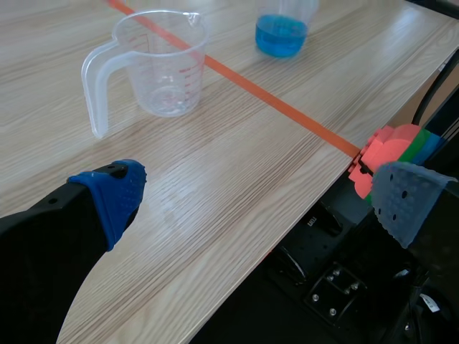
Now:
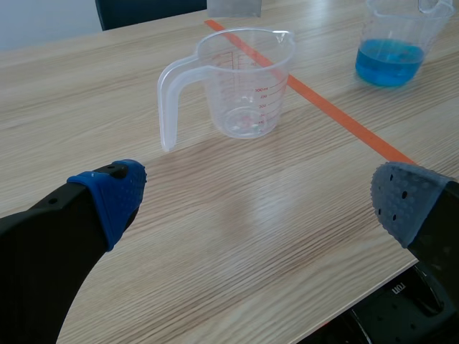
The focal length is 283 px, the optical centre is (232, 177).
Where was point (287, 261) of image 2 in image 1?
[233, 212]
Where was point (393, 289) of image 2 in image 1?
[308, 222]
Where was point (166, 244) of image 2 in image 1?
hidden
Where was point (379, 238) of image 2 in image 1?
[296, 181]
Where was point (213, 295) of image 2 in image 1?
[180, 253]
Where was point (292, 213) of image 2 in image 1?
[228, 175]
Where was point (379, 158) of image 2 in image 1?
[286, 118]
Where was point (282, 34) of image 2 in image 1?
[193, 16]
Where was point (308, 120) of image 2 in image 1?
[225, 92]
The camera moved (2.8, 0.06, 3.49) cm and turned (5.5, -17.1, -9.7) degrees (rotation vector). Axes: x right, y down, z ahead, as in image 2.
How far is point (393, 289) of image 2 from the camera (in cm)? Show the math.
Same point in image 1: (308, 222)
Lens distortion: small
With the camera's turn undone = (308, 222) rotated by (-5.5, 17.1, 9.7) degrees = (399, 281)
Parallax in y = 281 − 289 = -8 px, too small to triangulate
Depth by eye ≈ 42.6 cm
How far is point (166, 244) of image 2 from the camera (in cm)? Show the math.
Same point in image 1: hidden, so can't triangulate
Depth by eye ≈ 22.8 cm
